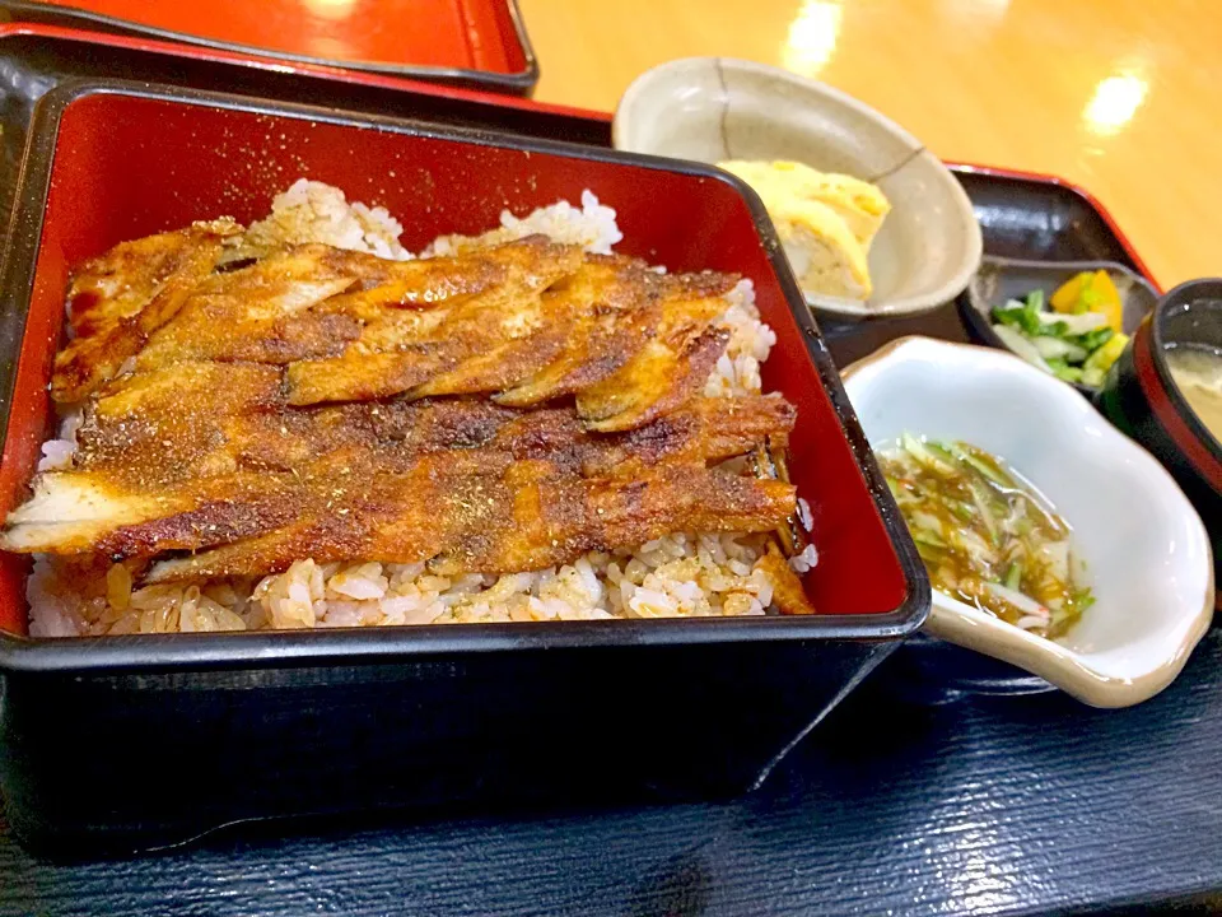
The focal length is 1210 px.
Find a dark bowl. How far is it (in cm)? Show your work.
Position in the image: (1048, 282)
Opposite edges: (959, 297), (1157, 292)
Span in pixels = √((1157 − 959)² + (297 − 292)²) = 198 px
True span ≈ 5.4 cm
Depth = focal length × true span / span in pixels = 1210 × 5.4 / 198 = 33.0 cm
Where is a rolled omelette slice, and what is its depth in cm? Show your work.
Position in the image: (820, 190)
Opposite edges: (721, 163), (885, 215)
Span in pixels = √((885 − 721)² + (215 − 163)²) = 172 px
True span ≈ 4.3 cm
Depth = focal length × true span / span in pixels = 1210 × 4.3 / 172 = 30.2 cm
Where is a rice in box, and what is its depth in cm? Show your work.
Position in the image: (415, 587)
Opposite edges: (40, 562), (803, 504)
Span in pixels = √((803 − 40)² + (562 − 504)²) = 765 px
True span ≈ 12.7 cm
Depth = focal length × true span / span in pixels = 1210 × 12.7 / 765 = 20.1 cm
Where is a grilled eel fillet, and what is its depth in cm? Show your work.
Position in the image: (395, 408)
Opposite edges: (57, 395), (789, 408)
Span in pixels = √((789 − 57)² + (408 − 395)²) = 732 px
True span ≈ 12.6 cm
Depth = focal length × true span / span in pixels = 1210 × 12.6 / 732 = 20.8 cm
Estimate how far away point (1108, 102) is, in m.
0.455
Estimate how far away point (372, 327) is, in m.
0.218
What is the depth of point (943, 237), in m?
0.310
